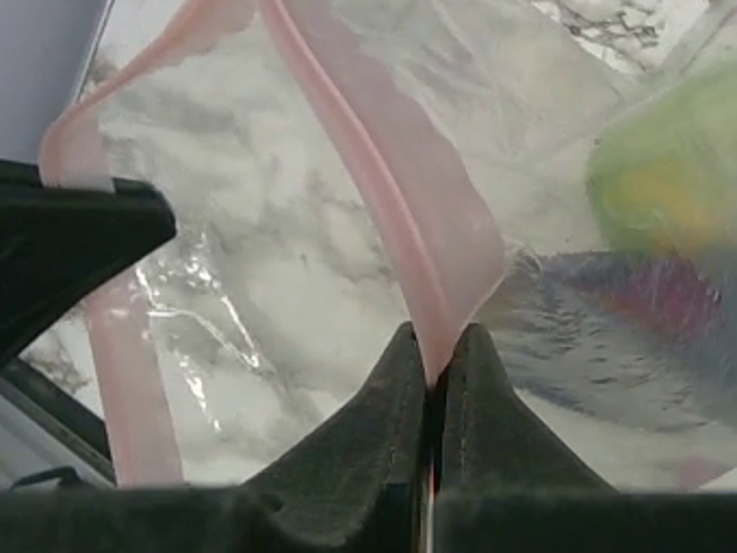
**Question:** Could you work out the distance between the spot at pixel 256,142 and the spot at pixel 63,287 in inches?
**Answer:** 13.9 inches

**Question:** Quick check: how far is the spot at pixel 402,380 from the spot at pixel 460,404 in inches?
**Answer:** 0.5 inches

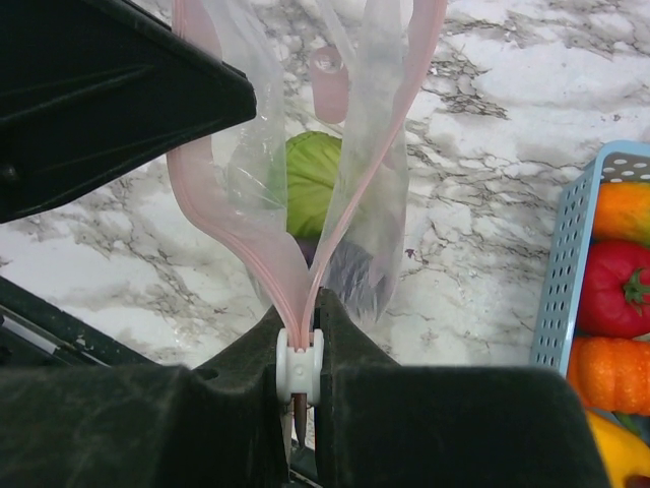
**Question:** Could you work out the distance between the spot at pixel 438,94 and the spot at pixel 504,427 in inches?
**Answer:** 17.1 inches

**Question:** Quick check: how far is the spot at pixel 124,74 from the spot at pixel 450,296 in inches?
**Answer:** 13.3 inches

